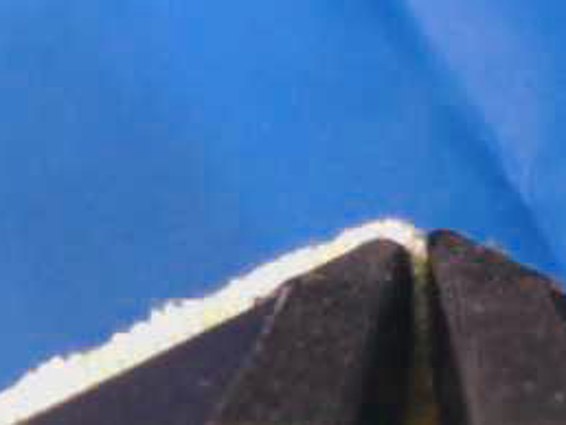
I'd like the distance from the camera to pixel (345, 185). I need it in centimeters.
31.5 centimeters.

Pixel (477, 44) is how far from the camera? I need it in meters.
0.326 meters.

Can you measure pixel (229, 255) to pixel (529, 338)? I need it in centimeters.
20.3 centimeters.

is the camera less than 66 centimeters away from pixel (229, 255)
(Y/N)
Y.

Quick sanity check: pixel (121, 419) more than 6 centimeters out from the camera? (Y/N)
Y.

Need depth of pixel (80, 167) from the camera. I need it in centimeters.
32.7 centimeters.

